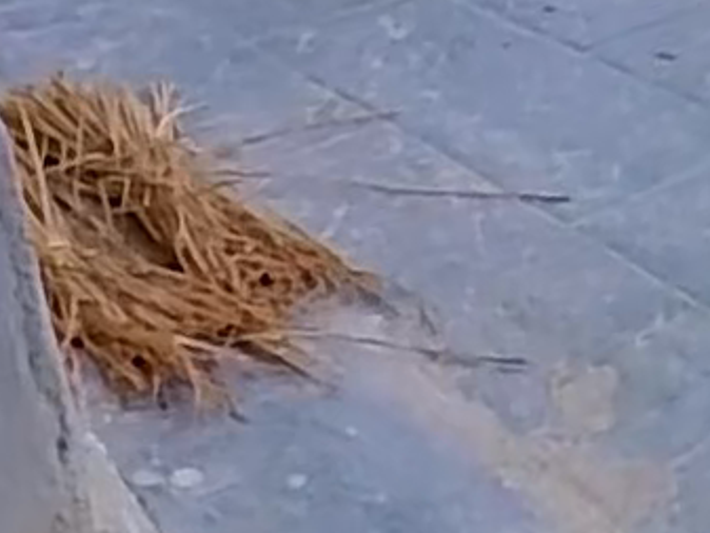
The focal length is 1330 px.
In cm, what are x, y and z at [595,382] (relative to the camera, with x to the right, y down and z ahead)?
(19.6, 9.5, 108.2)

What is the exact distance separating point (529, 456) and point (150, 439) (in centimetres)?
28.1

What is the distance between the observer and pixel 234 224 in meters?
1.16

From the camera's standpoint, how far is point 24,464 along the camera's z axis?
0.72 m

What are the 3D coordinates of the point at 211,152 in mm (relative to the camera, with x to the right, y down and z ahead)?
(-146, -116, 1370)

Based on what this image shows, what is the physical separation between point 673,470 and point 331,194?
0.48 m

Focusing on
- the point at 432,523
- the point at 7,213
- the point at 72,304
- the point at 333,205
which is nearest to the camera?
the point at 7,213

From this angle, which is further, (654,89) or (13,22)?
(13,22)

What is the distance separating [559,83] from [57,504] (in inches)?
37.15

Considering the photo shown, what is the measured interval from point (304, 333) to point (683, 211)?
435 millimetres

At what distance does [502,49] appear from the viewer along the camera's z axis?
63.24 inches

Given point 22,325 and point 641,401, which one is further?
point 641,401

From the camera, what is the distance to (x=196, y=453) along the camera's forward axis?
0.94 metres

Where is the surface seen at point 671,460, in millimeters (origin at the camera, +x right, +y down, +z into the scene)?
(239, 147, 1000)

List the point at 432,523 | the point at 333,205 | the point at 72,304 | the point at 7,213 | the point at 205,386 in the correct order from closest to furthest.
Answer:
the point at 7,213 < the point at 432,523 < the point at 205,386 < the point at 72,304 < the point at 333,205

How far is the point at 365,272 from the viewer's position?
1182mm

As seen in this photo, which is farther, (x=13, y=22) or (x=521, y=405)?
(x=13, y=22)

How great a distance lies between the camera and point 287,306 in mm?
1103

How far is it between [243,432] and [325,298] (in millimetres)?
204

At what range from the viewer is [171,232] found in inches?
47.08

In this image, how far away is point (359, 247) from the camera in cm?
125.3

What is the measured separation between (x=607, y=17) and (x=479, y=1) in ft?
0.57

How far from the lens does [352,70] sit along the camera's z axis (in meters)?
1.56
